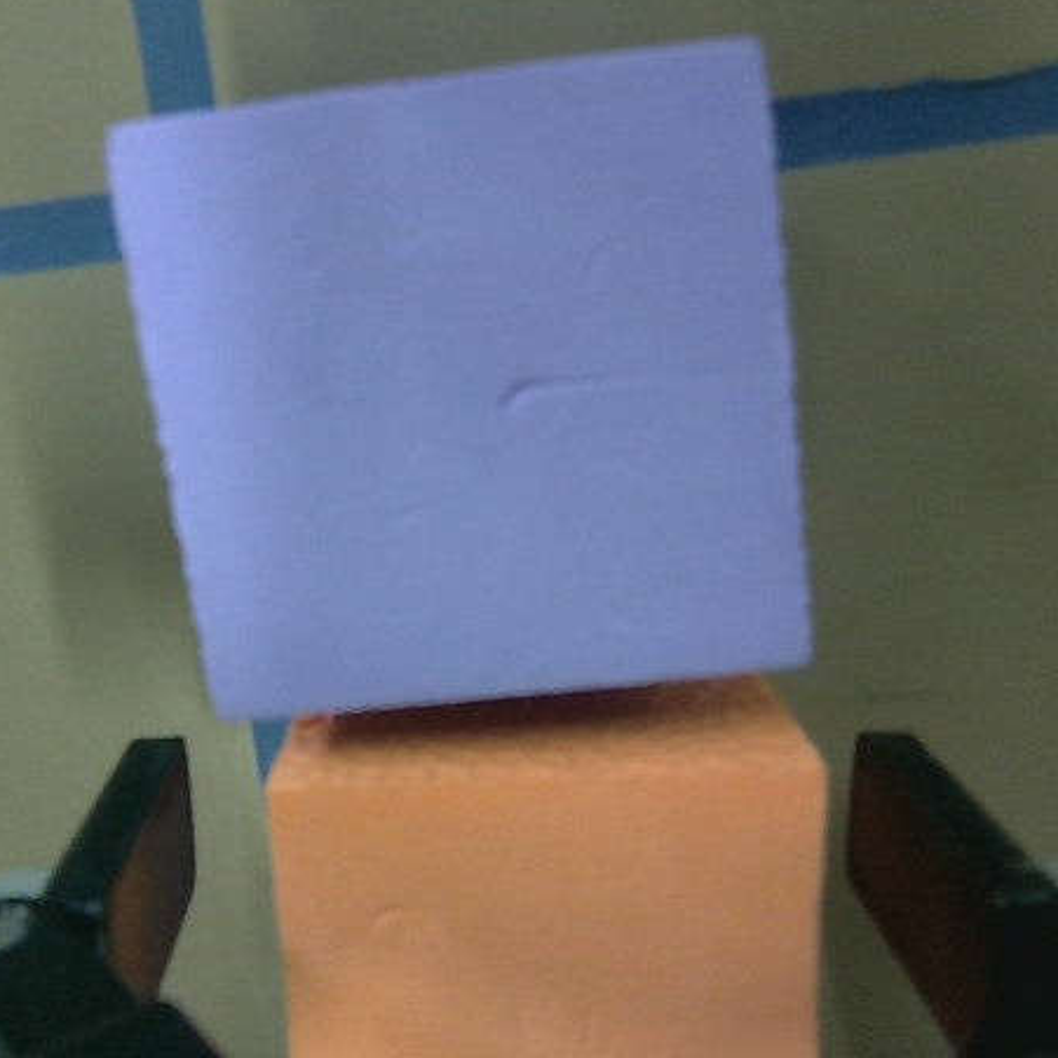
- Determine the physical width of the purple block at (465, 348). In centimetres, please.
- 6.0 cm.
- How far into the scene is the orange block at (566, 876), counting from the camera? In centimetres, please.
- 11.4 cm.
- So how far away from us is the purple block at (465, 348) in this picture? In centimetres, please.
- 10.3 cm.
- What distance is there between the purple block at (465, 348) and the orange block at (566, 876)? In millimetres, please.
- 56 mm.
